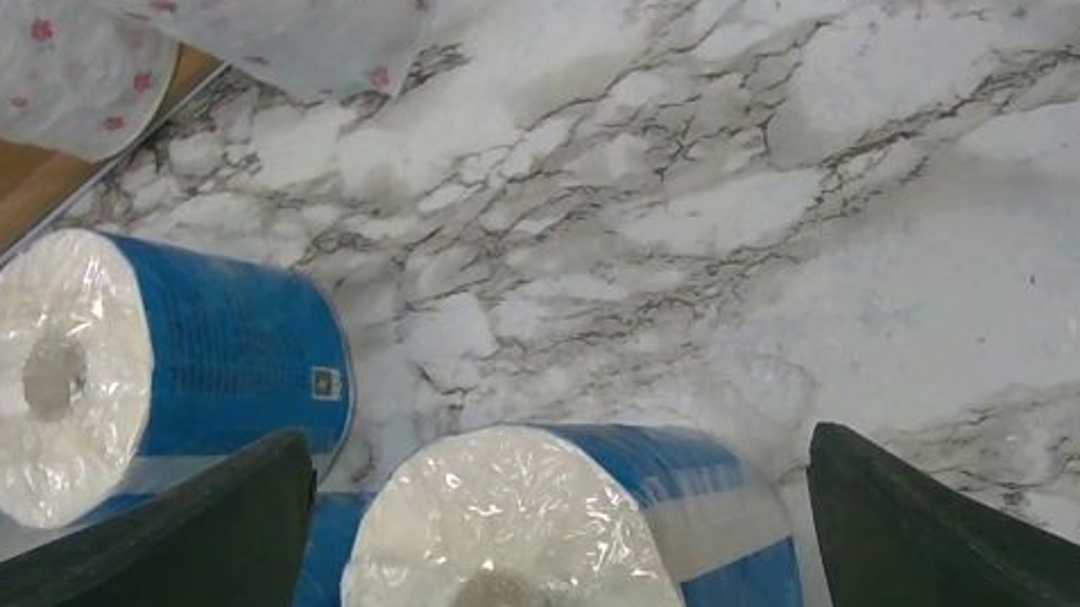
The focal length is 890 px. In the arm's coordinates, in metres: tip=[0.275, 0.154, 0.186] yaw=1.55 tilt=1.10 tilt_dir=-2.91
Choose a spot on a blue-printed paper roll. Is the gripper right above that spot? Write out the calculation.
Blue-printed paper roll: pixel (573, 599)
Spot straight below the gripper: (804, 465)
Error right in the image: about -0.032 m
Error up in the image: about -0.033 m
Image right, in the arm's axes = (cos(yaw), sin(yaw)) = (cos(1.55), sin(1.55)) = (0.021, 1.000)
Image up, in the arm's axes = (-sin(yaw), cos(yaw)) = (-1.000, 0.021)
Move = error right * image right + error up * image up = -0.032 * (0.021, 1.000) + (-0.033) * (-1.000, 0.021) = (0.032, -0.033) m
New position = tip + move = (0.275, 0.154) + (0.032, -0.033) = (0.307, 0.121) m
Distance to move = sqrt(0.032^2 + (-0.033)^2) = 0.046 m
Lined up (within 0.02 m)? 0.046 >= 0.02, so no
